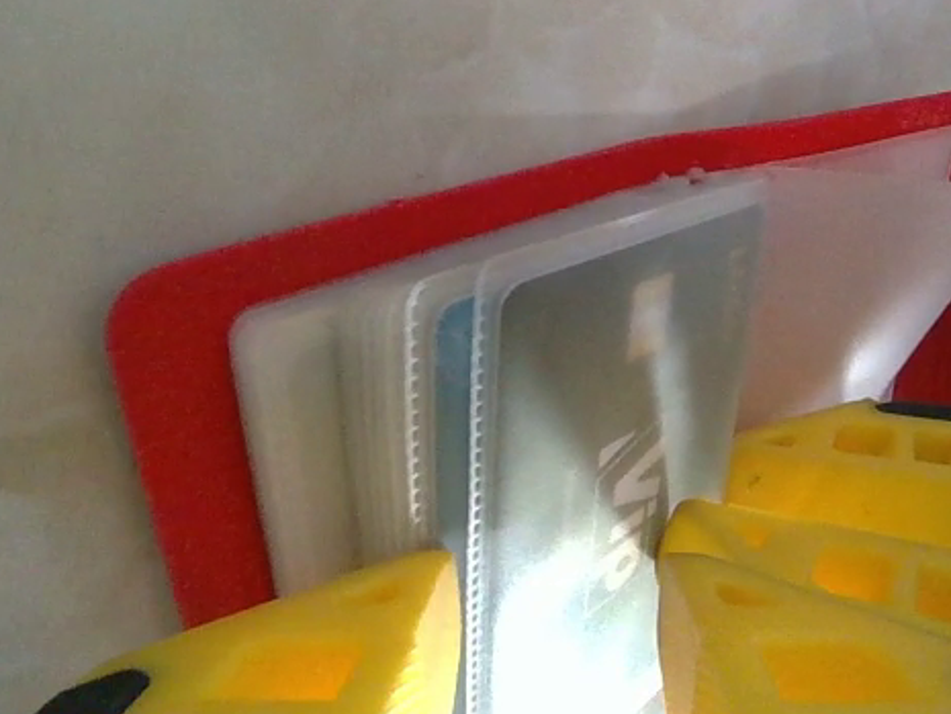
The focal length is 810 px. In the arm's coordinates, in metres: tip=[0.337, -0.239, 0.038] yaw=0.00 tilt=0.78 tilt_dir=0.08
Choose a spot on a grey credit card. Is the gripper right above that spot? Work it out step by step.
Grey credit card: at (608, 393)
Spot straight below the gripper: (516, 559)
Error right in the image: about 0.016 m
Error up in the image: about 0.016 m
Image right, in the arm's axes = (cos(yaw), sin(yaw)) = (cos(0.00), sin(0.00)) = (1.000, 0.000)
Image up, in the arm's axes = (-sin(yaw), cos(yaw)) = (0.000, 1.000)
Move = error right * image right + error up * image up = 0.016 * (1.000, 0.000) + 0.016 * (0.000, 1.000) = (0.016, 0.016) m
New position = tip + move = (0.337, -0.239) + (0.016, 0.016) = (0.353, -0.223) m
Distance to move = sqrt(0.016^2 + 0.016^2) = 0.023 m
Lined up (within 0.02 m)? 0.023 >= 0.02, so no
